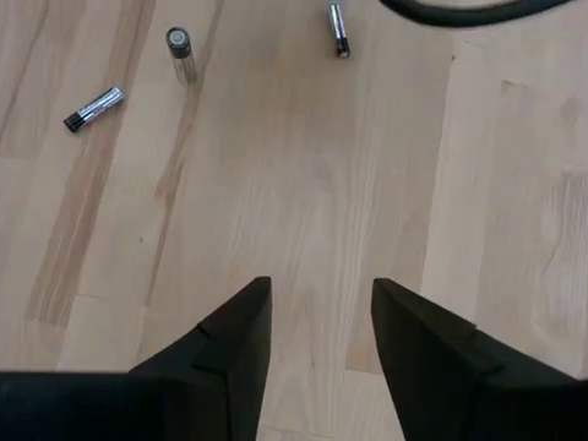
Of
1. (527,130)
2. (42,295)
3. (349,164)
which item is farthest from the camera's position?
(527,130)

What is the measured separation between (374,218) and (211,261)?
0.401 ft

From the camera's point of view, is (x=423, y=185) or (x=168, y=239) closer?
(x=168, y=239)

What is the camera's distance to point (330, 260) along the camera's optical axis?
0.935 ft

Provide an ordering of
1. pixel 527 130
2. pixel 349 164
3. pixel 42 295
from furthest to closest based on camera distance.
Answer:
pixel 527 130
pixel 349 164
pixel 42 295

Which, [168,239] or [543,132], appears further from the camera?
[543,132]

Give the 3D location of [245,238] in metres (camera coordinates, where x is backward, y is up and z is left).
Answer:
(-0.277, -0.012, 0.034)

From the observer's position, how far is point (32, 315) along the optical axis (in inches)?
9.73

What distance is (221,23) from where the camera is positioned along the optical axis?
29.7 cm

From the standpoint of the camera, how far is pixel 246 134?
0.944 ft

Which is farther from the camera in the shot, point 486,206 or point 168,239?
point 486,206

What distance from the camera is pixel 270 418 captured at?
26.3cm

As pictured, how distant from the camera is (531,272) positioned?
31.0 cm

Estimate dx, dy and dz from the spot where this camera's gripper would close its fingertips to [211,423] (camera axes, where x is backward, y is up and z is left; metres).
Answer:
(0.060, -0.006, 0.019)

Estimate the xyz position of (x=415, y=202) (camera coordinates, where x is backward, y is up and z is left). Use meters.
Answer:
(-0.302, 0.013, -0.092)

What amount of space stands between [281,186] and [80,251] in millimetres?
142

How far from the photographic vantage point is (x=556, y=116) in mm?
334

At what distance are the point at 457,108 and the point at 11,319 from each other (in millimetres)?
354

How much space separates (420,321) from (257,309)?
0.033 metres

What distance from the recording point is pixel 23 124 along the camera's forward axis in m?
0.263

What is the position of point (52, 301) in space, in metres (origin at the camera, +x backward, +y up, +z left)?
(-0.250, -0.053, 0.156)

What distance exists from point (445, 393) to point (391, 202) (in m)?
0.240

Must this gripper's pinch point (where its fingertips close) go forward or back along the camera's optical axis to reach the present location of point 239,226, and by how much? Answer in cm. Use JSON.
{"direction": "forward", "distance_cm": 16.8}

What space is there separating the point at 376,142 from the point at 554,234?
0.533 feet

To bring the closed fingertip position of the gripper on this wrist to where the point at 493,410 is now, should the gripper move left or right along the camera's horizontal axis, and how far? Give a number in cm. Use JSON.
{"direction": "right", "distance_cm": 1.9}

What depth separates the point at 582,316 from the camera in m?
0.311

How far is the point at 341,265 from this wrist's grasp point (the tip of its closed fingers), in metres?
0.179
